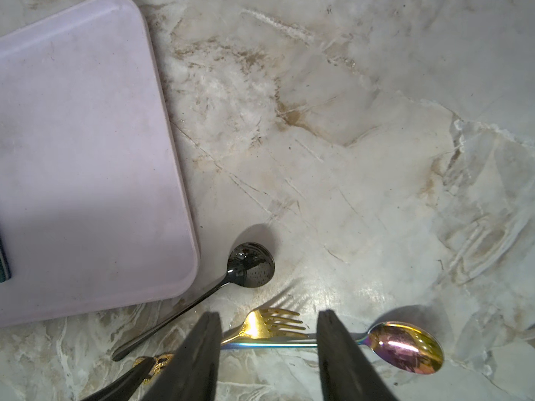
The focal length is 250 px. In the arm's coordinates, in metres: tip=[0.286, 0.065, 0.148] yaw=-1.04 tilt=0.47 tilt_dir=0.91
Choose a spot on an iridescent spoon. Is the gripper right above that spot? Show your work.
Iridescent spoon: at (402, 343)
Going straight down, the gripper lands at: (300, 236)
Error right in the picture ≈ 0.083 m
Error up in the picture ≈ -0.073 m
Picture right, in the arm's axes = (cos(yaw), sin(yaw)) = (cos(-1.04), sin(-1.04)) = (0.506, -0.862)
Picture up, in the arm's axes = (-sin(yaw), cos(yaw)) = (0.862, 0.506)
Move = error right × picture right + error up × picture up = 0.083 × (0.506, -0.862) + (-0.073) × (0.862, 0.506) = (-0.021, -0.108) m
Goal = tip + move = (0.286, 0.065) + (-0.021, -0.108) = (0.265, -0.043) m
Length of the move = √((-0.021)² + (-0.108)²) = 0.110 m
Lined up (within 0.02 m)? 0.110 ≥ 0.02, so no
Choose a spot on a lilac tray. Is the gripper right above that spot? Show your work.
Lilac tray: at (60, 90)
Going straight down, the gripper lands at: (300, 236)
Error right in the picture ≈ -0.244 m
Error up in the picture ≈ 0.131 m
Picture right, in the arm's axes = (cos(yaw), sin(yaw)) = (cos(-1.04), sin(-1.04)) = (0.506, -0.862)
Picture up, in the arm's axes = (-sin(yaw), cos(yaw)) = (0.862, 0.506)
Move = error right × picture right + error up × picture up = -0.244 × (0.506, -0.862) + 0.131 × (0.862, 0.506) = (-0.011, 0.277) m
Goal = tip + move = (0.286, 0.065) + (-0.011, 0.277) = (0.275, 0.342) m
Length of the move = √((-0.011)² + 0.277²) = 0.277 m
Lined up (within 0.02 m)? 0.277 ≥ 0.02, so no
